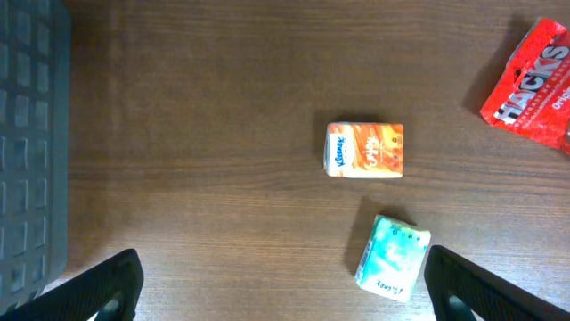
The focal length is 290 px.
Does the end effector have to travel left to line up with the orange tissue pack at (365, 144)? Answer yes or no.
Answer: No.
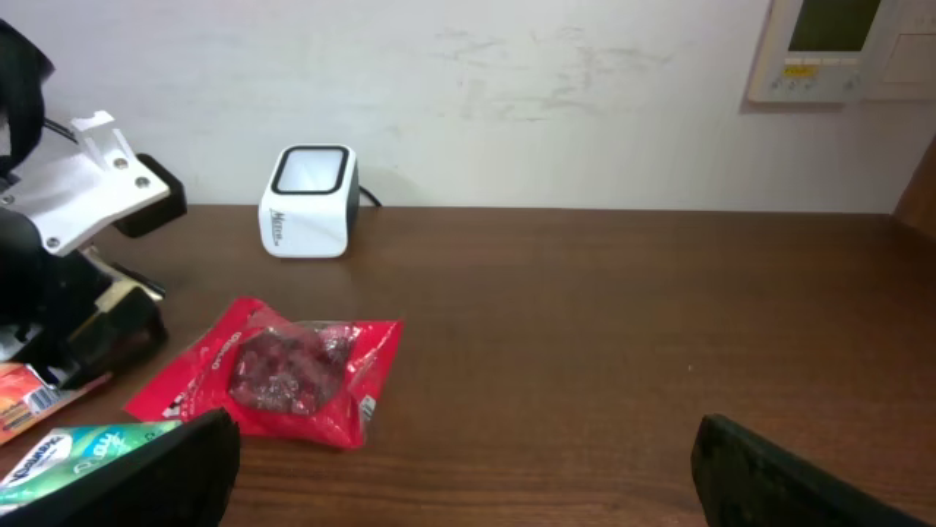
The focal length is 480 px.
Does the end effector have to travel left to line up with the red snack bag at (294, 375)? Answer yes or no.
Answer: Yes.
